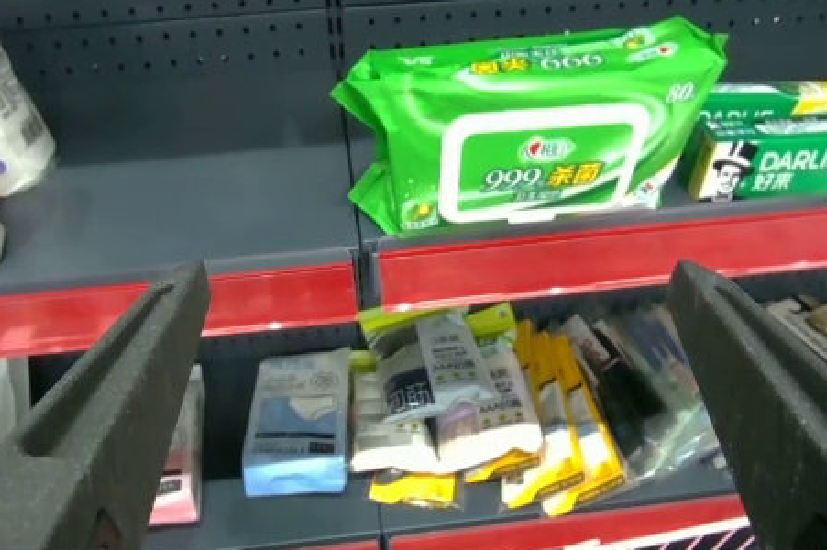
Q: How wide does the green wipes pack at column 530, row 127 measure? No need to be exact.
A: Approx. 107 mm.
